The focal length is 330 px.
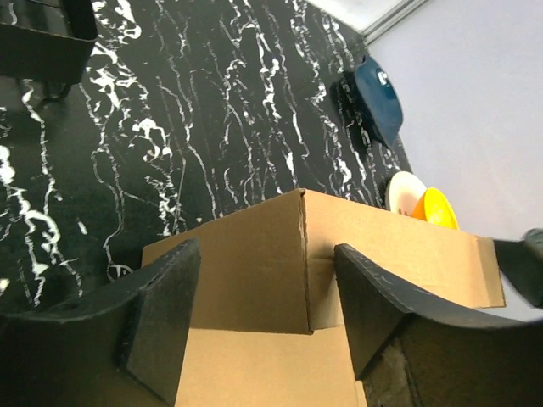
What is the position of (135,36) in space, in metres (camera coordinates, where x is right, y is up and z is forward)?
(-0.142, 0.175, 0.338)

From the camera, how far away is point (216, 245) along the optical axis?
182mm

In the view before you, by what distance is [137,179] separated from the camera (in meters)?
0.291

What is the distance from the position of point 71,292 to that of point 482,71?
78.3 cm

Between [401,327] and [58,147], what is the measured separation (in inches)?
10.90

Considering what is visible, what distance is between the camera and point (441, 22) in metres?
0.707

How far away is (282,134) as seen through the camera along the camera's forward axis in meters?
0.448

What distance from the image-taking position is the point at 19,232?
8.77 inches

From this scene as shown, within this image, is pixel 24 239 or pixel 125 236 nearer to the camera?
pixel 24 239

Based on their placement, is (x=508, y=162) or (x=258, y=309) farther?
(x=508, y=162)

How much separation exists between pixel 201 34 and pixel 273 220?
0.345 m

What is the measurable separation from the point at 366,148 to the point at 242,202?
32.7 cm

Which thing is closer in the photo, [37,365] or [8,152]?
[37,365]

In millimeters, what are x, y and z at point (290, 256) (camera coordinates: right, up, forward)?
(8, -21, 142)

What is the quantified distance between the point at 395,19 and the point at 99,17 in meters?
0.690

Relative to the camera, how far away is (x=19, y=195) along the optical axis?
22.9 cm

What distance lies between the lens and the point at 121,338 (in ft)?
0.244

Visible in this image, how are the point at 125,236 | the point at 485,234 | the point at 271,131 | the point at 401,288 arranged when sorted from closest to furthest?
the point at 401,288
the point at 125,236
the point at 271,131
the point at 485,234

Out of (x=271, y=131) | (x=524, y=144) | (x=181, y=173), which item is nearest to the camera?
(x=181, y=173)

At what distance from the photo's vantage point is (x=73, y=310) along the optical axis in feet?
0.231

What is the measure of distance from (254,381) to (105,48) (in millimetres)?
344

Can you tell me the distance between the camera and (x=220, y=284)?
0.570ft

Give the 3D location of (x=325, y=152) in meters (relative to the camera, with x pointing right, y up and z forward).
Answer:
(0.080, 0.083, 0.505)
